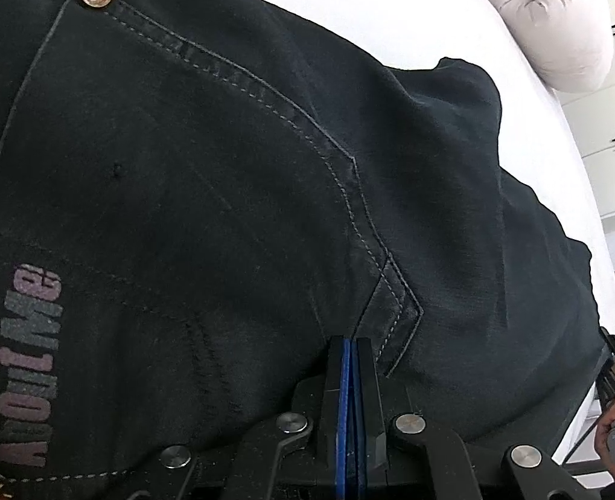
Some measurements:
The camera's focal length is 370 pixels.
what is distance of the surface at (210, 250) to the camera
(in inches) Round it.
4 in.
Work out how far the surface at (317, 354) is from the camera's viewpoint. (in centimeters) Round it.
I'd say 12 cm.
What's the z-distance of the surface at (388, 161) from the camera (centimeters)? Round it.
16 cm from the camera.
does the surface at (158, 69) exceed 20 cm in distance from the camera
No.
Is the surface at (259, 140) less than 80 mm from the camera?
No.
